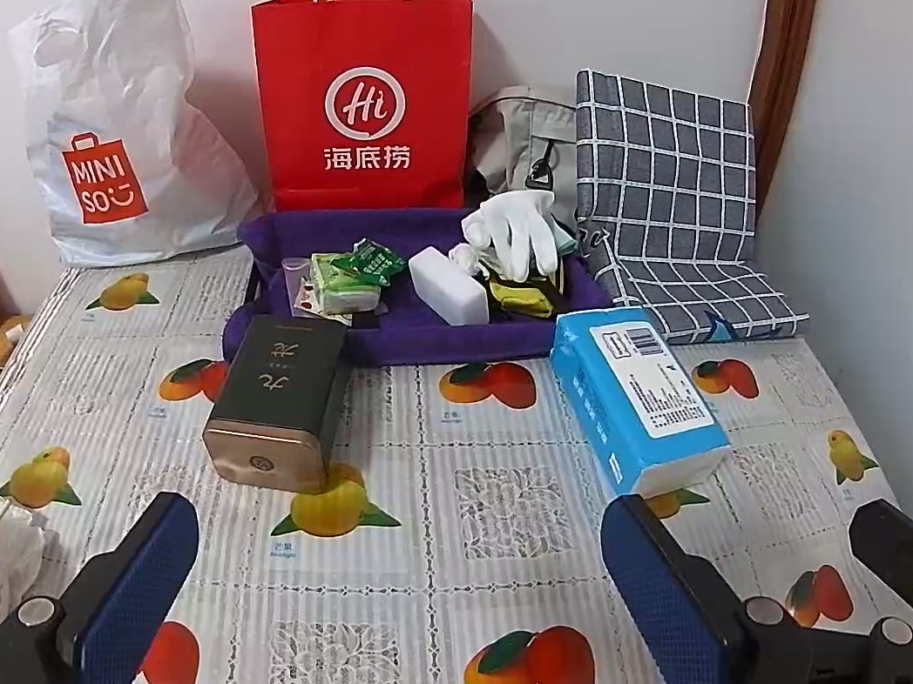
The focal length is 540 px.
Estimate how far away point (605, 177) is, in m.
0.528
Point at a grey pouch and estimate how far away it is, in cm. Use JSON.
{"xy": [522, 134], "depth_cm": 58.2}
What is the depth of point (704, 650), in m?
0.065
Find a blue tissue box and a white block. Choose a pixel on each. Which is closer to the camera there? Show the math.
Blue tissue box: pixel (652, 432), depth ~ 34.6 cm
White block: pixel (449, 291), depth ~ 47.4 cm
Compare the depths: 34.6 < 47.4
Answer: blue tissue box
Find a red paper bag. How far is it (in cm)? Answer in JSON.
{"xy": [362, 75], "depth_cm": 50.7}
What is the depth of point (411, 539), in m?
0.350
